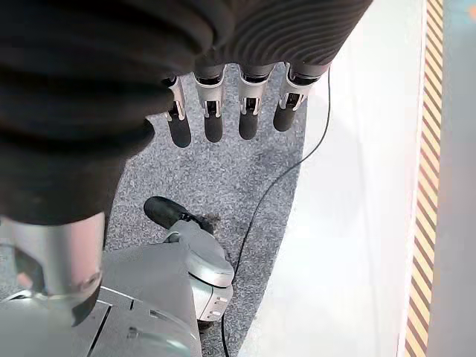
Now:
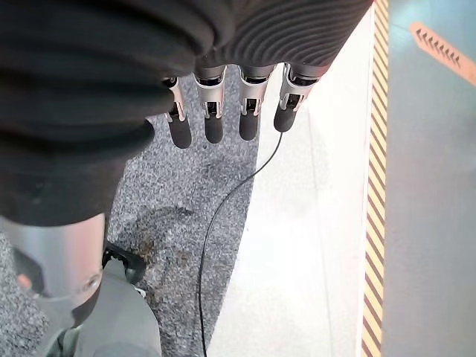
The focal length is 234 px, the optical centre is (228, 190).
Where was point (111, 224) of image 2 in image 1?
[188, 199]
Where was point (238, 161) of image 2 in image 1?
[286, 150]
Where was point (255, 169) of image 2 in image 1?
[301, 158]
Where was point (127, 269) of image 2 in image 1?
[202, 231]
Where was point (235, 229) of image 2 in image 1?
[283, 208]
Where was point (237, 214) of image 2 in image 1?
[285, 195]
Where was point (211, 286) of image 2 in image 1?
[264, 252]
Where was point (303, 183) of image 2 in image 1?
[347, 170]
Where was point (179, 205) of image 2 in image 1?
[237, 186]
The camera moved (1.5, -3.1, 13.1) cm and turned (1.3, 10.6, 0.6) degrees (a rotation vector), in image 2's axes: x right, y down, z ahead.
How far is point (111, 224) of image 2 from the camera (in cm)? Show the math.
Match in image 1: (188, 199)
Lens distortion: small
Corrected for the turn = (188, 199) rotated by (-1.3, -10.6, -0.6) degrees = (141, 206)
Disparity in x = 141 − 111 = 30 px
Pixels from centre = 141 − 228 = -87 px
Depth = (focal length × move right − pixels from centre × move ahead) / disparity = (234 × 1.5 − (-87) × 13.1) / 30 = (351 − (-1139.7)) / 30 = 1490.7 / 30 = 49.7 cm
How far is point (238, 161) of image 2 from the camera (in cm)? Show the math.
Match in image 1: (286, 150)
Lens distortion: small
Corrected for the turn = (286, 150) rotated by (-1.3, -10.6, -0.6) degrees = (241, 156)
Disparity in y = 156 − 161 = -5 px, too small to triangulate
Estimated depth ≈ 63.7 cm
